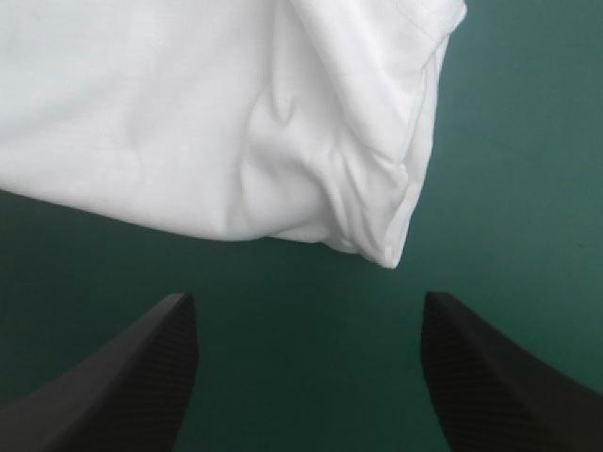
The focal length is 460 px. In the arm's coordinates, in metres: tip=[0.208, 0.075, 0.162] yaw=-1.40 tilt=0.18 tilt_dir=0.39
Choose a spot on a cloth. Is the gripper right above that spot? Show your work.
Cloth: at (227, 120)
Where the gripper would land: (310, 242)
Error right in the picture ≈ -0.036 m
Error up in the picture ≈ 0.053 m
Picture right, in the arm's axes = (cos(yaw), sin(yaw)) = (cos(-1.40), sin(-1.40)) = (0.170, -0.985)
Picture up, in the arm's axes = (-sin(yaw), cos(yaw)) = (0.985, 0.170)
Move = error right × picture right + error up × picture up = -0.036 × (0.170, -0.985) + 0.053 × (0.985, 0.170) = (0.046, 0.044) m
New position = tip + move = (0.208, 0.075) + (0.046, 0.044) = (0.254, 0.119) m
Length of the move = √(0.046² + 0.044²) = 0.064 m
Lined up (within 0.02 m)? 0.064 ≥ 0.02, so no
